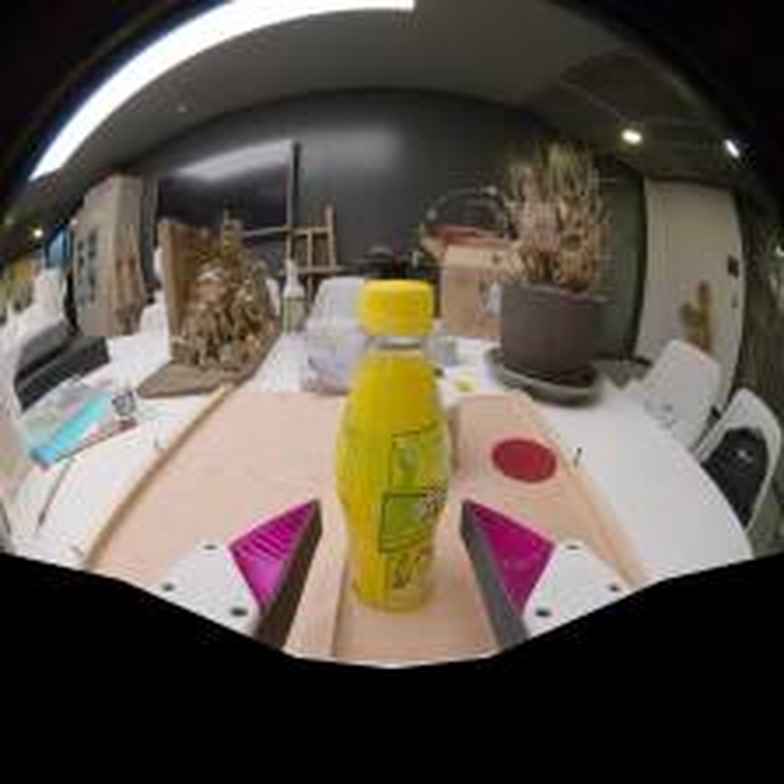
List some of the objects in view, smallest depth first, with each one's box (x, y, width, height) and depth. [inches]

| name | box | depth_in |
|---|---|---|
| yellow bottle | [336, 280, 116, 329] | 5.0 |
| red round coaster | [494, 438, 62, 45] | 14.3 |
| gray plant pot | [500, 280, 106, 105] | 19.2 |
| bronze sculpture | [140, 217, 140, 179] | 22.9 |
| cardboard box | [441, 245, 73, 98] | 31.9 |
| white chair | [136, 290, 32, 42] | 57.2 |
| white chair | [312, 276, 52, 42] | 70.6 |
| black television | [154, 140, 140, 98] | 75.4 |
| wooden easel | [287, 206, 56, 106] | 88.6 |

